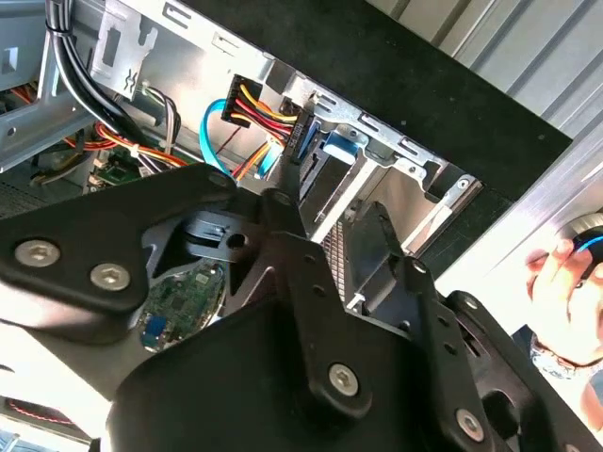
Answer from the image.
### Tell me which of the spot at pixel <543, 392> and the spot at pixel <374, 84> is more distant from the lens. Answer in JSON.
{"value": "spot at pixel <374, 84>"}

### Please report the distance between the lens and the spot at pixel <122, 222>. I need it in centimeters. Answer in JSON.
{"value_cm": 8.0}

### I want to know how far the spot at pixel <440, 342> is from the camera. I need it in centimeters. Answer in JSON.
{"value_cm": 8.5}

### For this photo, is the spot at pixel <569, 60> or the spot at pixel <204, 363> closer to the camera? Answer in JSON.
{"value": "spot at pixel <204, 363>"}

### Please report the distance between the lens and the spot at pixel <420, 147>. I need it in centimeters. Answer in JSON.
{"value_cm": 16.9}

